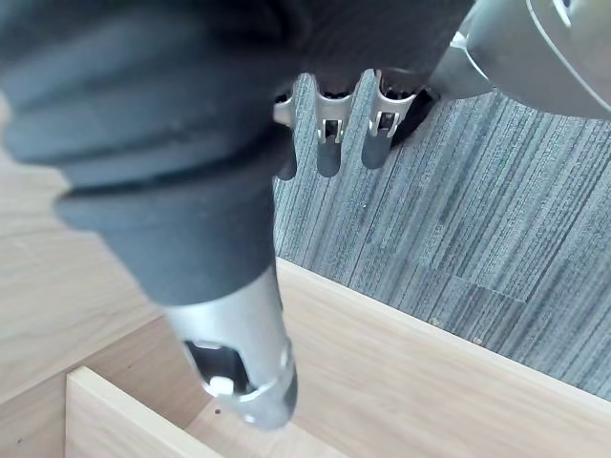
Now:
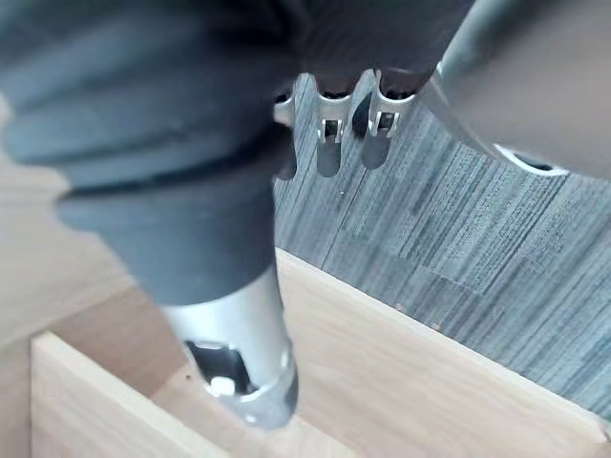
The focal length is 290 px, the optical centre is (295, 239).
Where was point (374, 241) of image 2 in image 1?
[402, 254]
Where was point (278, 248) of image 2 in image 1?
[300, 267]
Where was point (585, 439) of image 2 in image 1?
out of view
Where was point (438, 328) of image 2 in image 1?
[481, 342]
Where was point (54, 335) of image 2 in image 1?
[89, 369]
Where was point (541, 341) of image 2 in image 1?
[595, 348]
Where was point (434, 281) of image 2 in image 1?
[471, 291]
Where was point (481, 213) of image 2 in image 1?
[514, 216]
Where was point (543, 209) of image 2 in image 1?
[580, 207]
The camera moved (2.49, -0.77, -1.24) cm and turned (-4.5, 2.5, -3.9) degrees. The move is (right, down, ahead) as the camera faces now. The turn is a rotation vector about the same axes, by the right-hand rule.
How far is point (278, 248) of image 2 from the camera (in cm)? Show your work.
Same point in image 1: (300, 267)
Lens distortion: small
Corrected for the turn = (300, 267) rotated by (4.5, -2.5, 3.9) degrees = (286, 244)
Parallax in x = 286 − 278 = 8 px, too small to triangulate
Estimated depth ≈ 70.7 cm
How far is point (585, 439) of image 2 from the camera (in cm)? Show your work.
Same point in image 1: out of view, so can't triangulate
Estimated depth ≈ 52.1 cm
